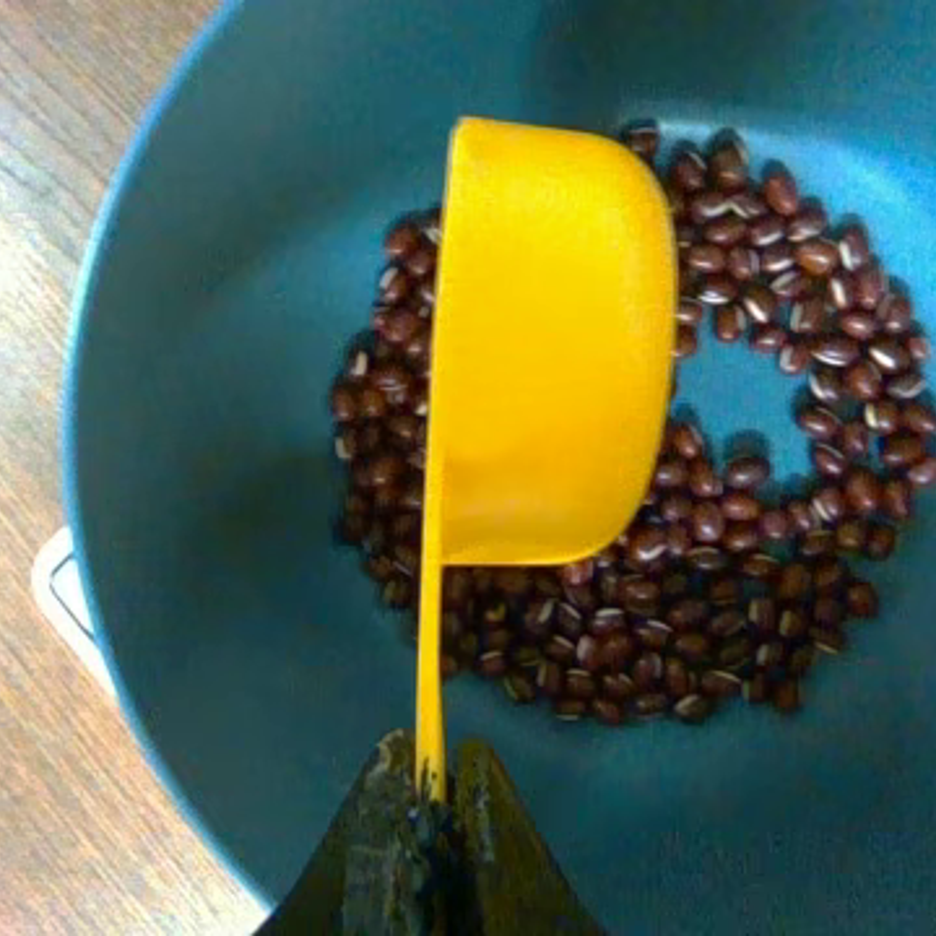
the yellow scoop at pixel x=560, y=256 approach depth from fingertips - 4.0 cm
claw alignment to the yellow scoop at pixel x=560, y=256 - Right: 1.5 cm, up: 5.0 cm
